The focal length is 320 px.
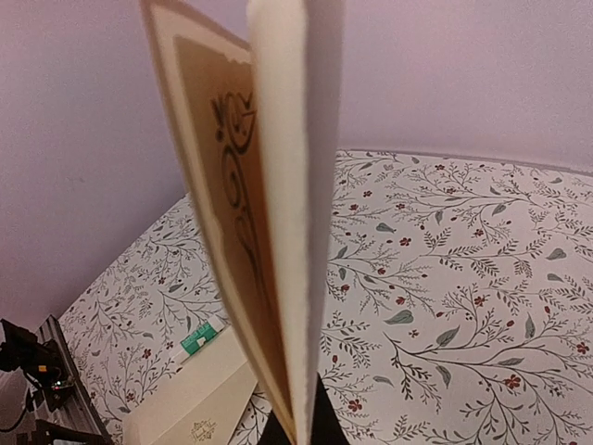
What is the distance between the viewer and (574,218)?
0.33 metres

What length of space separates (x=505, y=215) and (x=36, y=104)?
94.2cm

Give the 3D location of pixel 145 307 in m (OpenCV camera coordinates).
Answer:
(-0.275, 0.157, 0.514)

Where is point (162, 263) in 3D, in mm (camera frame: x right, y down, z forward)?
(-276, 88, 603)

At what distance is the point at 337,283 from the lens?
41.8 centimetres

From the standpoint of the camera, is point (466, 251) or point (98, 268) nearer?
point (466, 251)

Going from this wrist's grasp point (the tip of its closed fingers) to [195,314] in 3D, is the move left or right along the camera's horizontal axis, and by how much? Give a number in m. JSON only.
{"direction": "left", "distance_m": 0.161}

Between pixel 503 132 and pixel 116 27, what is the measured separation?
915mm

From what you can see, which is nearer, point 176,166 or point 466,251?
point 466,251

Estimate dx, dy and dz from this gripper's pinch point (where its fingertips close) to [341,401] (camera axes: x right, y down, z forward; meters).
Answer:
(0.044, 0.136, 0.196)

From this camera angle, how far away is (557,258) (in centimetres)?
30.6

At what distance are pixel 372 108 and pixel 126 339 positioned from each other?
2.105 feet

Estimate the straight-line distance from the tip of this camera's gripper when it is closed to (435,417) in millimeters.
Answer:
238

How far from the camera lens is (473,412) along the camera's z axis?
0.23 meters

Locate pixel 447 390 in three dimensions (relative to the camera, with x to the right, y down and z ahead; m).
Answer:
(0.147, 0.168, 0.257)

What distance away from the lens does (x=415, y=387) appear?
27.2cm

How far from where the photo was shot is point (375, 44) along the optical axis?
1.671ft

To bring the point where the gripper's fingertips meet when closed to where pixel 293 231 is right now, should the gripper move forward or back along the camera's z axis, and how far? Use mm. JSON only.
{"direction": "back", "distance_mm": 52}

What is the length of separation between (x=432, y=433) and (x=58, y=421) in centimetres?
55.8

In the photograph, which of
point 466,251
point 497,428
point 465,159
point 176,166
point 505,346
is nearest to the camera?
point 497,428

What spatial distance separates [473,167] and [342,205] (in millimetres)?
249

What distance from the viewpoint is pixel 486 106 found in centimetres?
45.9

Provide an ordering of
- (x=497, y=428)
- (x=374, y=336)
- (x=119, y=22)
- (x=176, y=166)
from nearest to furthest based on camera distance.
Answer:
(x=497, y=428) < (x=374, y=336) < (x=119, y=22) < (x=176, y=166)

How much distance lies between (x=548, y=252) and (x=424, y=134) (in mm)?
343

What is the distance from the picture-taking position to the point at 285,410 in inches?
2.73

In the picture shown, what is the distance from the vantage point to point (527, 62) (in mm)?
364

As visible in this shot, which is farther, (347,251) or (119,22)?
(119,22)
